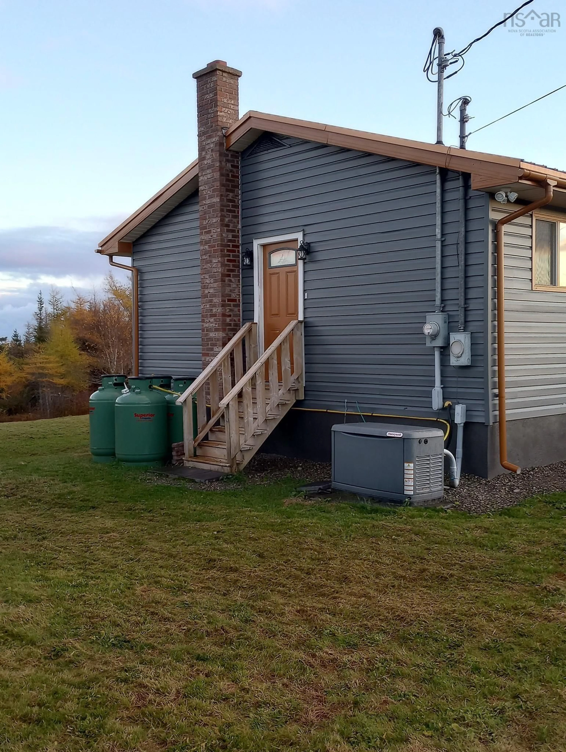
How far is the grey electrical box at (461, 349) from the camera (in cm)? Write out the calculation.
Endpoints: (460, 332), (460, 366)
Real size ≈ 36.4 cm
Size in pixels = 366 − 332 = 34 px
Focal length ≈ 670 px
Distance = focal length × real size / size in pixels = 670 × 36.4 / 34 = 717.3 cm
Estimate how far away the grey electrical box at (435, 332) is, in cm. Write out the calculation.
Endpoints: (435, 312), (435, 347)
Real size ≈ 38.1 cm
Size in pixels = 347 − 312 = 35 px
Distance = focal length × real size / size in pixels = 670 × 38.1 / 35 = 729.3 cm
